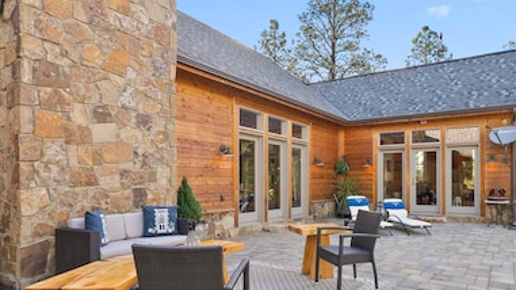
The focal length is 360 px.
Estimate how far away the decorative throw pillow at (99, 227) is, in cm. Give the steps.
Edges: (94, 209), (101, 245)
Real size ≈ 40.1 cm
Apparent size = sqrt((101 - 94)^2 + (245 - 209)^2) = 37 px
Depth = focal length * real size / apparent size = 360 * 40.1 / 37 = 390.2 cm
